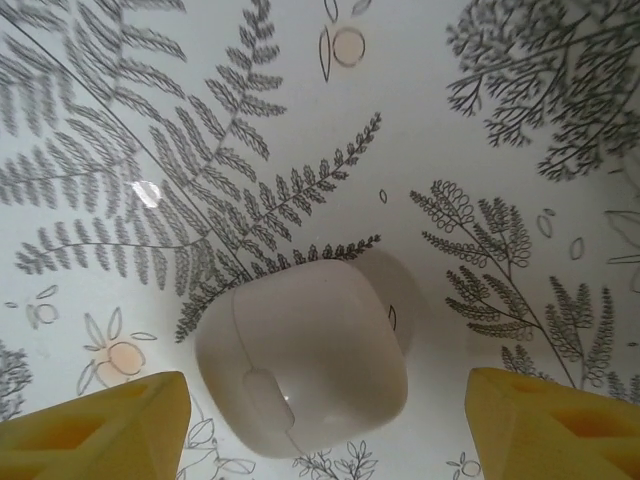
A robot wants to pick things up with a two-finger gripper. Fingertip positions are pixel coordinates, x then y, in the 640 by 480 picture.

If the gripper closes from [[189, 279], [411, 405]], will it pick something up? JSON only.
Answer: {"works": true}

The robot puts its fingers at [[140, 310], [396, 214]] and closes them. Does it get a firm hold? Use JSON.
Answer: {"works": false, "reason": "slips"}

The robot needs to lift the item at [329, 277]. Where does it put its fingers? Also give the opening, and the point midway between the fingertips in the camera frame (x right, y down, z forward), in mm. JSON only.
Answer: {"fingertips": [[191, 388], [430, 296]], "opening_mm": 68, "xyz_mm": [-5, 27, 99]}

